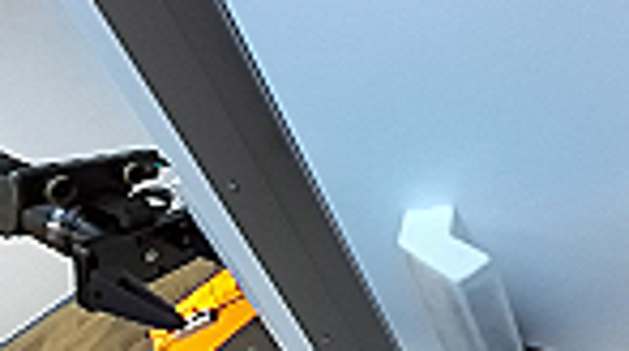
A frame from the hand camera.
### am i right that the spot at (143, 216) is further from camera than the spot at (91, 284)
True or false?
True

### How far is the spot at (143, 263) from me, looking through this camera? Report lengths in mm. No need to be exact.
I'd estimate 284 millimetres.

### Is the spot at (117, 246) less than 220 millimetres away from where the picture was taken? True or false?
False

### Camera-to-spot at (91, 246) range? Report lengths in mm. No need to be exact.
About 259 millimetres from the camera.

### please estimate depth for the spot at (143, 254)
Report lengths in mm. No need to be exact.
Maybe 284 millimetres.

